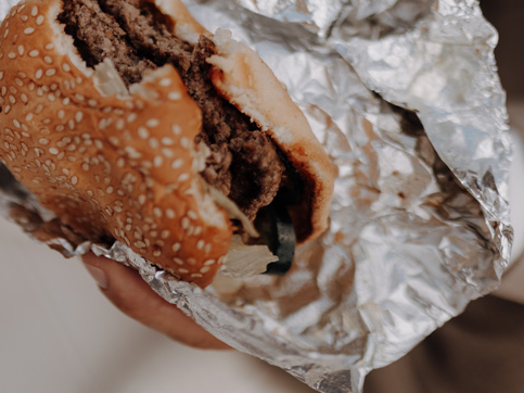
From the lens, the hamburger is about 0.200 m away.
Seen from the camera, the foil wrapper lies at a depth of 0.263 m.
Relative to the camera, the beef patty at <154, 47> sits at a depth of 0.220 m.
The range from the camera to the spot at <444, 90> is 0.249 m.
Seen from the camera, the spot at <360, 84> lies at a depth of 0.261 m.
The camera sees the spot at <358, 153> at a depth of 0.261 m.
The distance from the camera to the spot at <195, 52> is 0.219 m.
